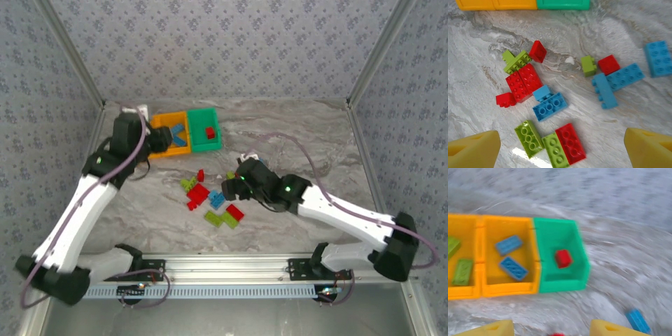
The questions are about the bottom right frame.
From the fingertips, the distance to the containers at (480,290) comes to 29.2 centimeters.
